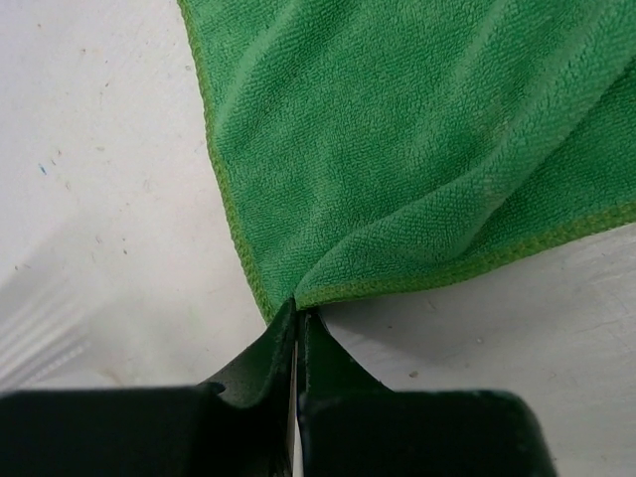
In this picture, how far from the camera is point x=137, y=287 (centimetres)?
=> Approx. 18.9 cm.
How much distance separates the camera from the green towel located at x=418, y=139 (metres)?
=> Approx. 0.111 m.
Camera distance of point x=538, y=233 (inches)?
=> Approx. 4.1 in.
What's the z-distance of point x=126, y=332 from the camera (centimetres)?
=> Approx. 20.3 cm.
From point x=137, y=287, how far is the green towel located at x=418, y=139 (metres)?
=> Approx. 0.152 m.
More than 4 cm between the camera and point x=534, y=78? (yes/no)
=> Yes.
